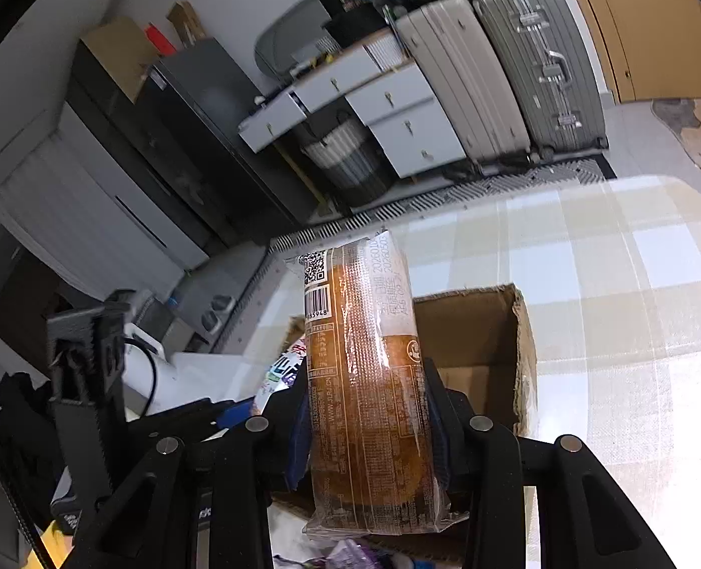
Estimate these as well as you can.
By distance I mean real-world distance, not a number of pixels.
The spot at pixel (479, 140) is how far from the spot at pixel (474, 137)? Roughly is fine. 1in
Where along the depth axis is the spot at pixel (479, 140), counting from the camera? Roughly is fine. 47in
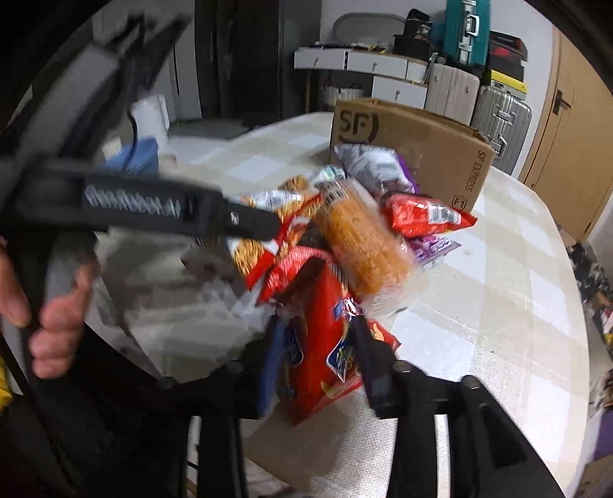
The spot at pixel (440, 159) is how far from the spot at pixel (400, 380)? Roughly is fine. 10in
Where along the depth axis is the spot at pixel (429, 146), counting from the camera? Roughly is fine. 9in
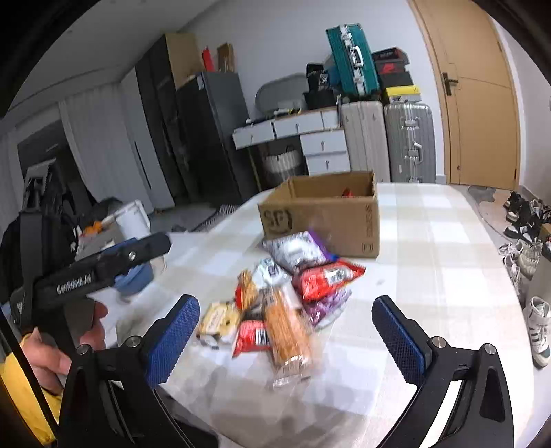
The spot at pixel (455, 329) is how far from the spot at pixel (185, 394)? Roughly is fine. 14in
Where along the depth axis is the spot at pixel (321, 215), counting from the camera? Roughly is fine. 13in
